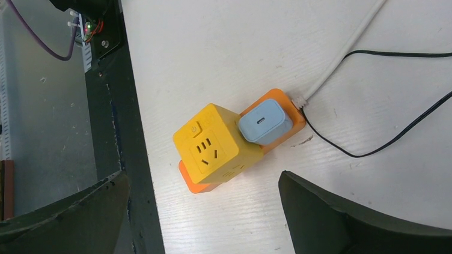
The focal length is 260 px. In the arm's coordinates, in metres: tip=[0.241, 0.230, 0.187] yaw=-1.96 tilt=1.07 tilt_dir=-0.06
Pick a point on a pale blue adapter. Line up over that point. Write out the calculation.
Pale blue adapter: pixel (265, 123)
Going straight down, the gripper lands at: (282, 174)
Gap right in the image ≈ 0.005 m, after correcting for the viewing angle (in raw pixels, the point is left of the landing spot)
Gap up in the image ≈ 0.046 m
Image right, in the arm's axes = (cos(yaw), sin(yaw)) = (cos(-1.96), sin(-1.96)) = (-0.379, -0.925)
Image up, in the arm's axes = (-sin(yaw), cos(yaw)) = (0.925, -0.379)
Move = gap right × image right + gap up × image up = 0.005 × (-0.379, -0.925) + 0.046 × (0.925, -0.379) = (0.041, -0.022) m
New position = tip + move = (0.241, 0.230) + (0.041, -0.022) = (0.282, 0.208) m
Length of the move = √(0.041² + (-0.022)²) = 0.047 m
Lined up already (within 0.02 m)? 0.047 ≥ 0.02, so no
